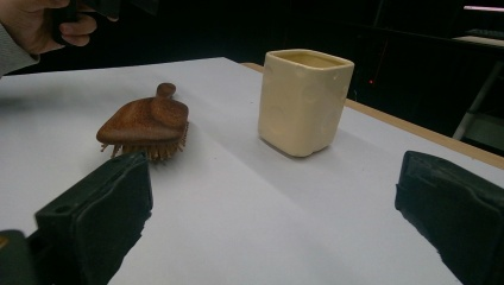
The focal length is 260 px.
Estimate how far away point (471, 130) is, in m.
1.36
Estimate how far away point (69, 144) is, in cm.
29.6
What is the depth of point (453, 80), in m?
1.36
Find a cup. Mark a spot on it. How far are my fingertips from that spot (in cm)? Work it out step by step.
Where the fingertips would meet: pixel (271, 157), depth ≈ 11.2 cm
Cup: pixel (307, 75), depth ≈ 25.4 cm
Ahead = object depth - fingertip depth = 25.4 - 11.2 = 14.2 cm
Right of the fingertips ≈ 4.6 cm
Down from the fingertips ≈ -7.2 cm
Straight-line distance = √(ahead² + right² + down²) = √(14.2² + 4.6² + (-7.2)²) = 16.6 cm
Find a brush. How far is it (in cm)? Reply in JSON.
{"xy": [145, 127], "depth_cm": 24.0}
